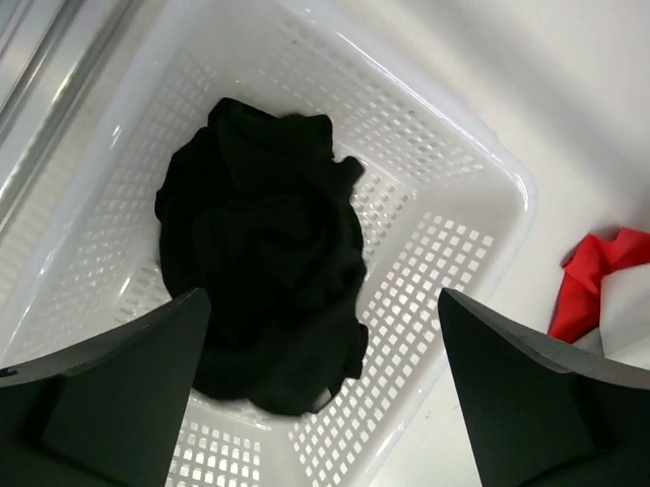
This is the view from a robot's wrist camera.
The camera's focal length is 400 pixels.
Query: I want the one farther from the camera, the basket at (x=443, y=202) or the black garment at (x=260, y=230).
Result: the basket
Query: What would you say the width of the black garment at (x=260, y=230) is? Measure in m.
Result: 0.146 meters
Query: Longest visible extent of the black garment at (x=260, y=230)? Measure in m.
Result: 0.220 meters
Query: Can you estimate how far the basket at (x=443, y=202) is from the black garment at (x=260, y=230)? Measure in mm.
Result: 161 millimeters
